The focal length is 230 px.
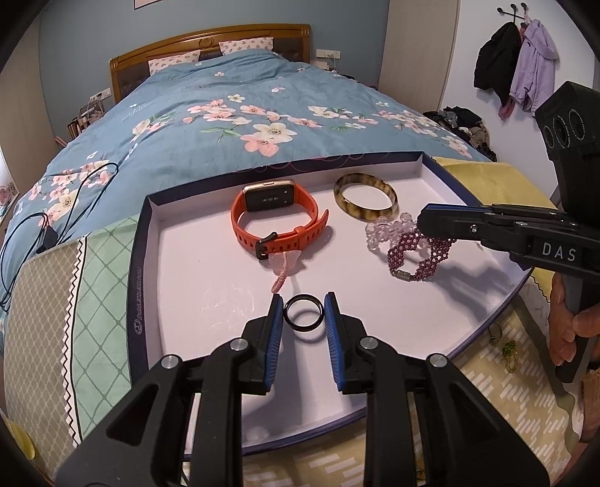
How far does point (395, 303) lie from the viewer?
5.60 inches

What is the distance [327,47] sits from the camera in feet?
5.34

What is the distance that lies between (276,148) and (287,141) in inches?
1.70

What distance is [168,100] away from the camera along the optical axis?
0.61m

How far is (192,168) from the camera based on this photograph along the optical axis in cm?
33.9

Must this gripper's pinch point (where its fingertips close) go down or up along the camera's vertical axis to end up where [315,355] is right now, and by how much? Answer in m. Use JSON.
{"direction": "down", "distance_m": 0.029}

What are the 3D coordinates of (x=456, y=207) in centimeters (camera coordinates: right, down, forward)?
(10.1, -2.2, 12.7)

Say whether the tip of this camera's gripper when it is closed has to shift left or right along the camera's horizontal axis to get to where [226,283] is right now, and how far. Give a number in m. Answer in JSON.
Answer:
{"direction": "left", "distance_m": 0.050}

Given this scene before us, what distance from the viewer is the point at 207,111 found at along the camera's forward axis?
50.5 centimetres

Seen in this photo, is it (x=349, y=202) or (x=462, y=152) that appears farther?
(x=462, y=152)

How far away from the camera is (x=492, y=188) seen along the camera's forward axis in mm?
262

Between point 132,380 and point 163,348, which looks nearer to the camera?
point 132,380

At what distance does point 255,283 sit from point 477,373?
0.17 m

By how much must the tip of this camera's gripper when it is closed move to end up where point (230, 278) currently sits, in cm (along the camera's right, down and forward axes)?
(-4.8, -1.0, 1.8)

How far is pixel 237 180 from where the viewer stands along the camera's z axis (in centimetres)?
18.4

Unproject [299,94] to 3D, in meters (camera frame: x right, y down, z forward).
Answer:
(-0.013, -0.607, 0.816)

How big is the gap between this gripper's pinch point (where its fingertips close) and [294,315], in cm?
1.2

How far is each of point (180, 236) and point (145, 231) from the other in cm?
3.2

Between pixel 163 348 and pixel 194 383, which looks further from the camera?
pixel 163 348

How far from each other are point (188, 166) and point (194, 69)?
1.50 meters

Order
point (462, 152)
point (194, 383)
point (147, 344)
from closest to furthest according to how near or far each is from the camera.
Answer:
point (194, 383) → point (147, 344) → point (462, 152)

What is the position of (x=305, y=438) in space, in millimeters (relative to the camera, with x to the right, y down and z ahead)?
(1, 79, 68)

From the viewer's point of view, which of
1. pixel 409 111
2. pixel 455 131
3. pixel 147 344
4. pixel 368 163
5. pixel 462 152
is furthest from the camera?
pixel 455 131

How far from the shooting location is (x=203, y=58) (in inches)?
50.52

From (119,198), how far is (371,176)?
0.38 metres

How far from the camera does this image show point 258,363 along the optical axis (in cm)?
7.2

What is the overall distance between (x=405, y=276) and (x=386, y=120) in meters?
0.69
